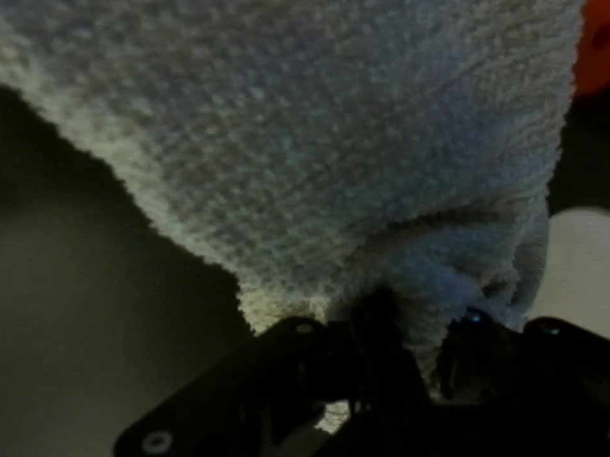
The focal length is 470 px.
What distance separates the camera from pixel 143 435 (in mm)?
82

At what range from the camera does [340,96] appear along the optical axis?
104mm

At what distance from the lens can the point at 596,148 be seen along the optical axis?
0.623 feet

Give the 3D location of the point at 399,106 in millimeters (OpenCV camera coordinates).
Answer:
(22, -28, 107)

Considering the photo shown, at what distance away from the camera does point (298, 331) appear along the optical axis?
11.7 centimetres

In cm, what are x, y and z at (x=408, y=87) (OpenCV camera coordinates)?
(2.4, -3.2, 10.6)

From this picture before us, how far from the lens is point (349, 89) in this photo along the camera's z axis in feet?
0.340

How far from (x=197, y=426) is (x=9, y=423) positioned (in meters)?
0.165

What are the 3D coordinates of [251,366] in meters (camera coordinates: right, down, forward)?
(-0.012, 0.030, 0.101)

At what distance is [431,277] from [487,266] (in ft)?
0.069

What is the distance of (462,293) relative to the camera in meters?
0.127

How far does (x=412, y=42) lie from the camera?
10.3 cm

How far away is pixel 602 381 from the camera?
3.86 inches

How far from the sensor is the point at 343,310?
0.426 feet
